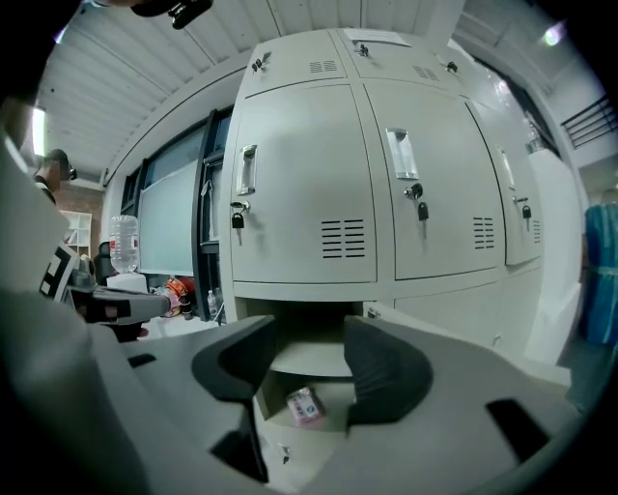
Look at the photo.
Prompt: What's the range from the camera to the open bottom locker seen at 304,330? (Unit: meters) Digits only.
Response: 0.480

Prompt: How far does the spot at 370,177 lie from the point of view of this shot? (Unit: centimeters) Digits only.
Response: 21.6

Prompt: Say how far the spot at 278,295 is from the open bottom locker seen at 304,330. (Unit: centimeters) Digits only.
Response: 32.5

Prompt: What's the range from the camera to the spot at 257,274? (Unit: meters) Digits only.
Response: 0.250

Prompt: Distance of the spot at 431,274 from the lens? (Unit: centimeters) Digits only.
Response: 19.8

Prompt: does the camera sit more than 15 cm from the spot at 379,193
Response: Yes.

